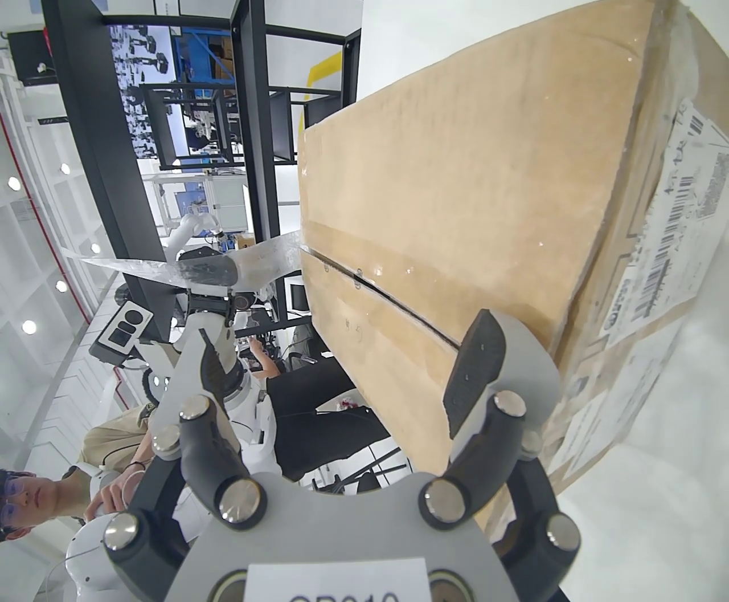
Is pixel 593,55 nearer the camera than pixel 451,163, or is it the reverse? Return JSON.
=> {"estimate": "pixel 593,55"}
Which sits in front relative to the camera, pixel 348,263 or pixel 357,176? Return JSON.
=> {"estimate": "pixel 357,176"}
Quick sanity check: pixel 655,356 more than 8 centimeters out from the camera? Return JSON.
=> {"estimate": true}
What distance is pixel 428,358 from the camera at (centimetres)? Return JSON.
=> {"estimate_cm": 15.6}
